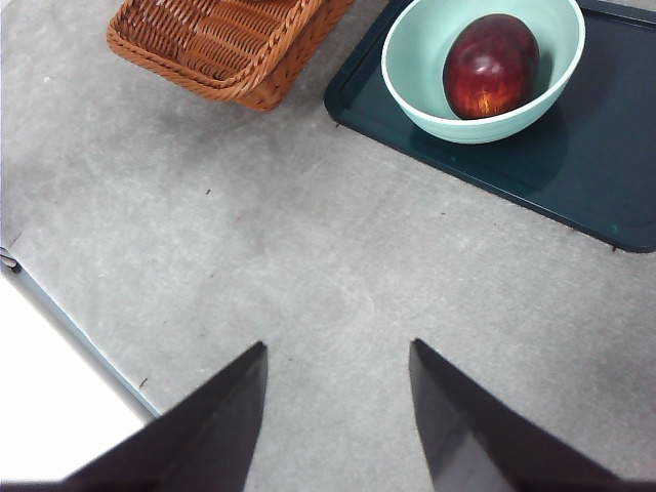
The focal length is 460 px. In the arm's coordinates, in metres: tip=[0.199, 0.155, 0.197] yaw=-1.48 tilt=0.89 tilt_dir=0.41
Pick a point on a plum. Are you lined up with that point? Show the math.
Plum: pixel (490, 67)
Going straight down, the gripper lands at: (442, 421)
Error right in the picture ≈ 0.057 m
Error up in the picture ≈ 0.195 m
Picture right, in the arm's axes = (cos(yaw), sin(yaw)) = (cos(-1.48), sin(-1.48)) = (0.091, -0.996)
Picture up, in the arm's axes = (-sin(yaw), cos(yaw)) = (0.996, 0.091)
Move = error right · picture right + error up · picture up = 0.057 · (0.091, -0.996) + 0.195 · (0.996, 0.091) = (0.199, -0.039) m
Goal = tip + move = (0.199, 0.155) + (0.199, -0.039) = (0.398, 0.116) m
Distance to move = √(0.199² + (-0.039)²) = 0.203 m
Lined up (within 0.02 m)? 0.203 ≥ 0.02, so no
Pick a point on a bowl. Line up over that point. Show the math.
Bowl: pixel (411, 86)
Going straight down, the gripper lands at: (442, 421)
Error right in the picture ≈ 0.005 m (measured parallel to the ground, though from here the point appears left of the landing spot)
Error up in the picture ≈ 0.216 m
Picture right, in the arm's axes = (cos(yaw), sin(yaw)) = (cos(-1.48), sin(-1.48)) = (0.091, -0.996)
Picture up, in the arm's axes = (-sin(yaw), cos(yaw)) = (0.996, 0.091)
Move = error right · picture right + error up · picture up = 0.005 · (0.091, -0.996) + 0.216 · (0.996, 0.091) = (0.216, 0.015) m
Goal = tip + move = (0.199, 0.155) + (0.216, 0.015) = (0.415, 0.170) m
Distance to move = √(0.216² + 0.015²) = 0.217 m
Lined up before moving (within 0.02 m)? 0.217 ≥ 0.02, so no
